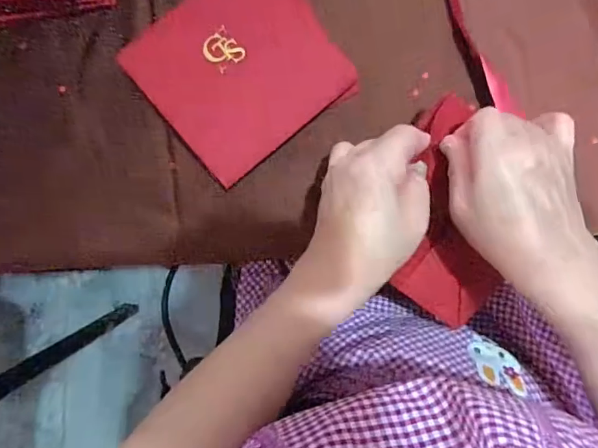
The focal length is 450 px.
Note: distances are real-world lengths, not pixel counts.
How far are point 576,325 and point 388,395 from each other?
0.405 feet

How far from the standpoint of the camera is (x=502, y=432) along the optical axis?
0.697ft

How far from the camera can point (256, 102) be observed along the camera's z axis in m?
0.368

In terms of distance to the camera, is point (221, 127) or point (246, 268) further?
point (246, 268)

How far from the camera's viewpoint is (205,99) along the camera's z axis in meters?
0.358

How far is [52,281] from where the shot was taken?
906 mm

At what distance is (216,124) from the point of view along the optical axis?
0.359 m

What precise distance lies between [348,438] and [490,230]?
14.8cm

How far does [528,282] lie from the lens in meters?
0.276

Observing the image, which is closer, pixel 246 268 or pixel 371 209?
pixel 371 209

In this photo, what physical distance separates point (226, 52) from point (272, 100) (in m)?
0.052

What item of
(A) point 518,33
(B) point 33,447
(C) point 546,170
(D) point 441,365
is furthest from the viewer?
(B) point 33,447

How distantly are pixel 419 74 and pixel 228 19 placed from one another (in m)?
0.166

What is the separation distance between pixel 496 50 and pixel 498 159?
0.168m

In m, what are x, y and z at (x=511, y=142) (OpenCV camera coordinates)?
(0.131, -0.050, 0.271)

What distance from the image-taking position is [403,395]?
26.8cm

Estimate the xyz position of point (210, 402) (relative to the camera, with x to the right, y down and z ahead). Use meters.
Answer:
(-0.058, 0.117, 0.305)

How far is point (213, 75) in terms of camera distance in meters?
0.361

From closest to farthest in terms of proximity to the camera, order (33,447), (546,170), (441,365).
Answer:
(546,170) → (441,365) → (33,447)

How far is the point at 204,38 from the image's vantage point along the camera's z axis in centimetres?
36.3

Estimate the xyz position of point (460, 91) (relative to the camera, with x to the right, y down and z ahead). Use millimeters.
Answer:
(135, -111, 367)

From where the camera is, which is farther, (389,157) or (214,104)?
(214,104)

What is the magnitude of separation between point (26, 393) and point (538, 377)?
0.867 m
